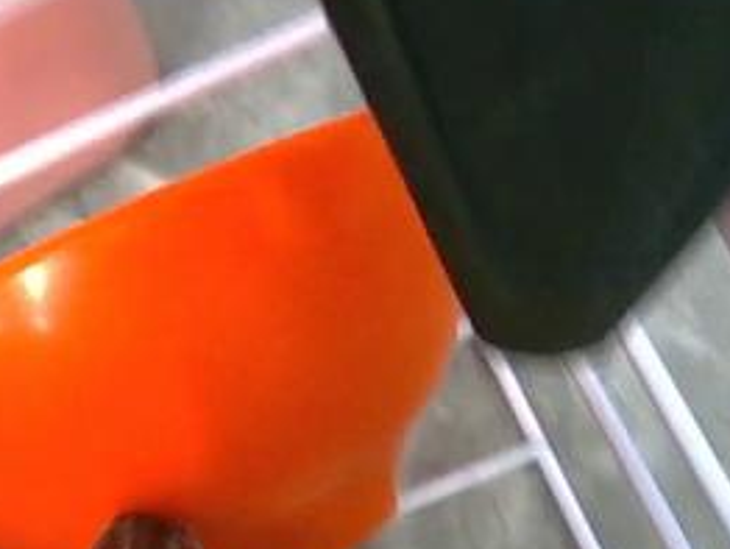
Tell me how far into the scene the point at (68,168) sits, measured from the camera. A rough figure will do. Approx. 27 centimeters
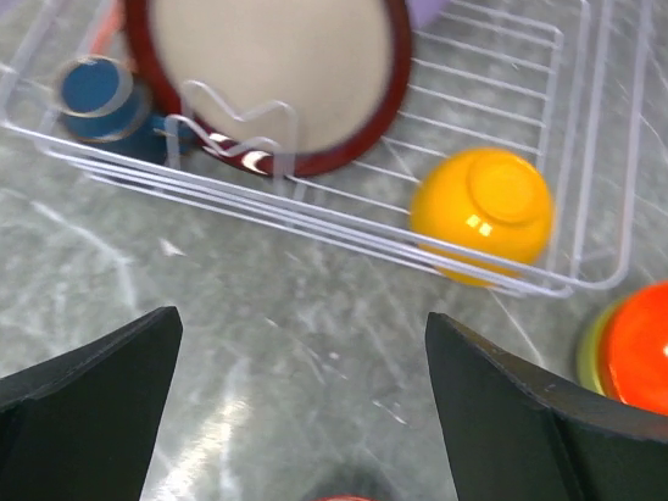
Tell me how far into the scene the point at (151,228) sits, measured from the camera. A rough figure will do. Approx. 40 centimeters
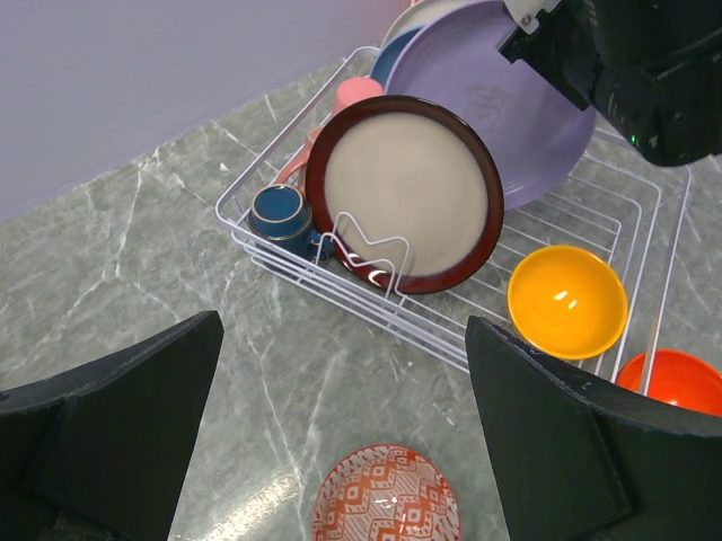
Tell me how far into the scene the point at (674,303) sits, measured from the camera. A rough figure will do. Approx. 51 centimeters
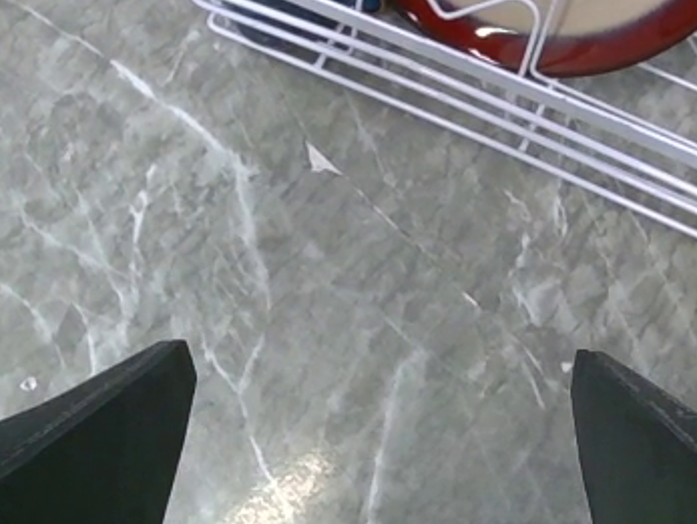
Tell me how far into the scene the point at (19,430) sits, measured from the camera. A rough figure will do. Approx. 10 centimeters
